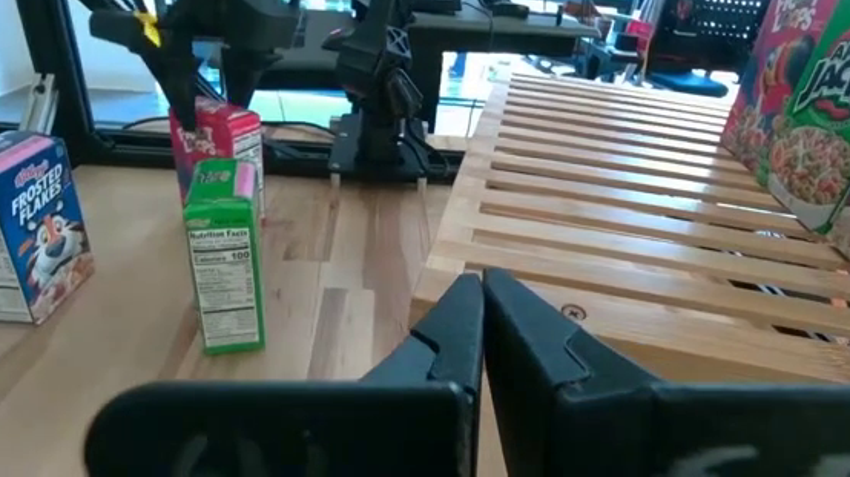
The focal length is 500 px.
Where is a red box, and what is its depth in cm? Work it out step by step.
Pixel: (224, 138)
Opposite edges: (174, 151), (261, 151)
Span in pixels = 261 − 174 = 87 px
True span ≈ 8.1 cm
Depth = focal length × true span / span in pixels = 500 × 8.1 / 87 = 46.6 cm
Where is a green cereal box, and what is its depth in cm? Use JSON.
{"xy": [832, 123], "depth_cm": 24.5}
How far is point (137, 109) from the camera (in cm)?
280.9
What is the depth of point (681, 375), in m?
0.17
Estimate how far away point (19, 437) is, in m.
0.29
